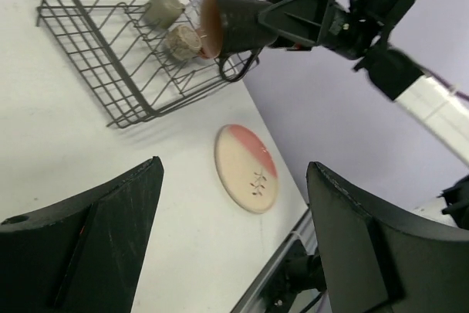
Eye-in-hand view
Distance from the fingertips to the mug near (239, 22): 0.218 meters.
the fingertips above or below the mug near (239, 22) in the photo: Below.
